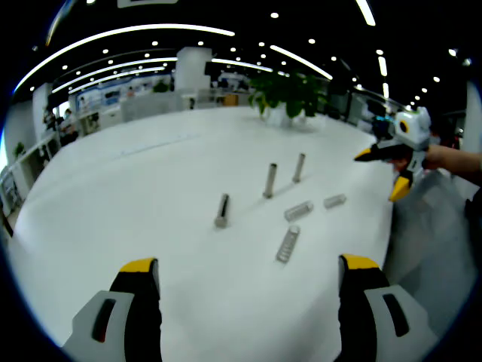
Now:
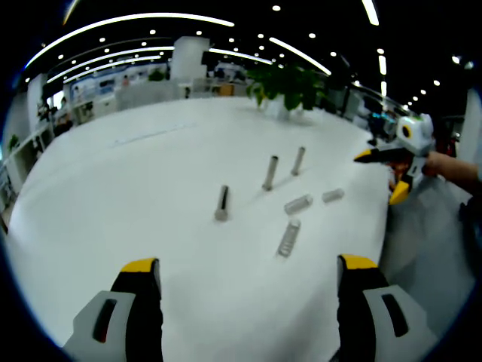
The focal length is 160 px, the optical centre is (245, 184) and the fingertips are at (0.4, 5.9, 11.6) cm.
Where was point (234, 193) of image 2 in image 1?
[234, 201]
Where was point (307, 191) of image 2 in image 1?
[308, 198]
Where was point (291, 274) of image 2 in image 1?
[290, 279]
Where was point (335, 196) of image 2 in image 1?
[337, 201]
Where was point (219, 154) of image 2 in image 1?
[221, 164]
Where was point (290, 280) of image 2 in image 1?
[288, 286]
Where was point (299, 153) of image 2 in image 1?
[300, 160]
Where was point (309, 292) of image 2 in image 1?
[309, 297]
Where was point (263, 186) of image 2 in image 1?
[263, 194]
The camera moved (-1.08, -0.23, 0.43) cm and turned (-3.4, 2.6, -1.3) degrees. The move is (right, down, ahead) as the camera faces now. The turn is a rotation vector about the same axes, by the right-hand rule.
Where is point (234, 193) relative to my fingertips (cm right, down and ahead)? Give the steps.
In image 1: (234, 201)
Lens distortion: small
With the camera's turn undone = (234, 201) rotated by (3.4, -2.6, 1.3) degrees = (226, 191)
Shift in x = 226 - 234 = -8 px, too small to triangulate
Depth by eye ≈ 24.0 cm
Right of the camera = (x - centre x) × depth / focal length = (234 - 245) × 24.0 / 160 = -1.6 cm
Down from the camera = (y - centre y) × depth / focal length = (193 - 184) × 24.0 / 160 = 1.4 cm
From the fingertips = (right, down, depth) - fingertips = (-1.6, 1.4, 24.0) - (0.4, 5.9, 11.6) = (-2.0, -4.5, 12.4) cm
Between the fingers? no
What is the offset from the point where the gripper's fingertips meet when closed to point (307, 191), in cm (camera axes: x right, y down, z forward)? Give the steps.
In image 1: (308, 198)
Lens distortion: small
With the camera's turn undone = (308, 198) rotated by (3.4, -2.6, 1.3) degrees = (299, 190)
Shift in x = 299 - 307 = -8 px, too small to triangulate
Depth by eye ≈ 26.8 cm
Right of the camera ≈ 11.0 cm
Down from the camera ≈ 1.3 cm
From the fingertips = (right, down, depth) - fingertips = (11.0, 1.3, 26.8) - (0.4, 5.9, 11.6) = (10.6, -4.6, 15.2) cm
Between the fingers? no
